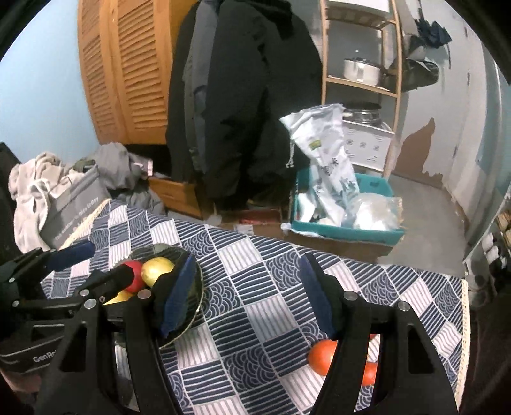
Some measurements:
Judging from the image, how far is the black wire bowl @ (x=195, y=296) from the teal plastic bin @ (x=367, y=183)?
26.3 inches
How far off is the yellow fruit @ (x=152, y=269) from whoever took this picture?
12.7 inches
